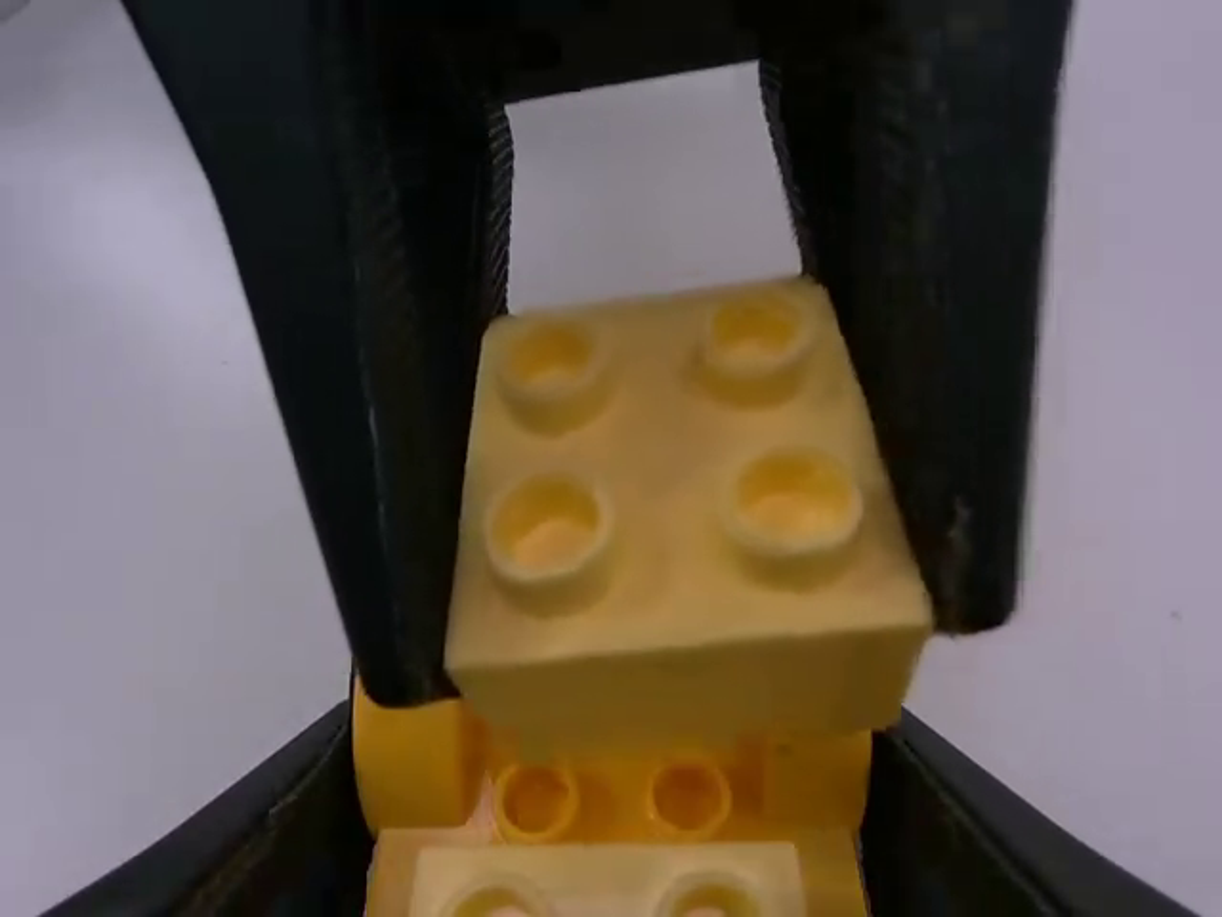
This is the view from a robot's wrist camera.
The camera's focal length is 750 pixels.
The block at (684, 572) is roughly 3.3 cm across.
